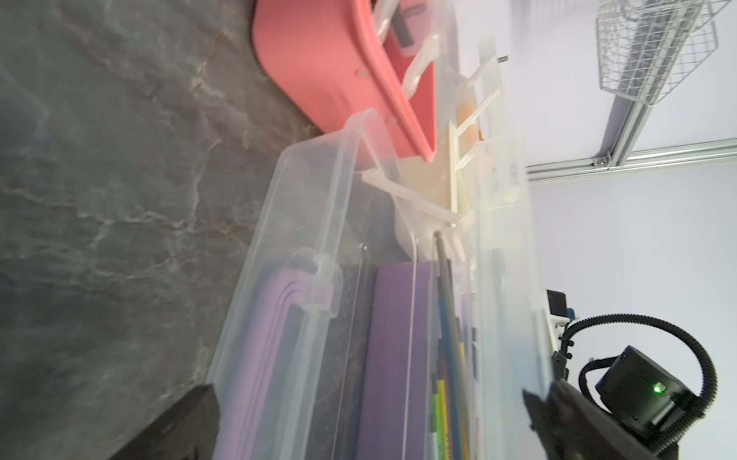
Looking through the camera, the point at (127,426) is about 0.116 m away.
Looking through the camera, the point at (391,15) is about 0.157 m away.
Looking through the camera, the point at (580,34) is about 0.532 m away.
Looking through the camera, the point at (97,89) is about 0.111 m away.
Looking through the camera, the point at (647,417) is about 0.321 m away.
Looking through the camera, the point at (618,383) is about 0.328 m away.
